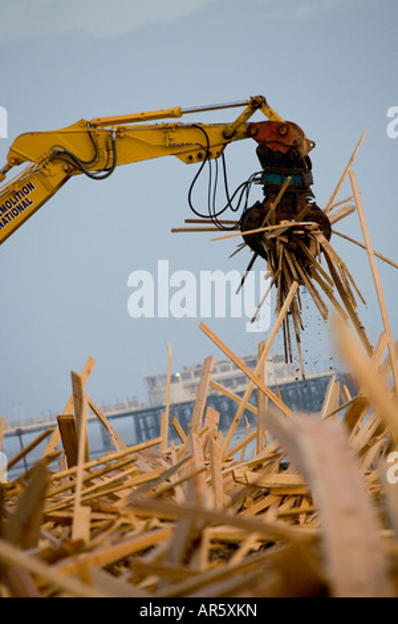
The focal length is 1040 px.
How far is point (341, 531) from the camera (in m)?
2.926
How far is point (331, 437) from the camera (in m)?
3.089
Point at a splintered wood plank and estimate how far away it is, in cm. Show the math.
Position in the image: (337, 505)
Endpoints: (303, 416), (373, 596)
Apparent size = sqrt((373 - 303)^2 + (596 - 416)^2) = 193 px
True size ≈ 55.0 cm
Distance from the camera = focal length * true size / apparent size = 1040 * 55.0 / 193 = 296.4 cm
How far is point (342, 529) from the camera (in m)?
2.933
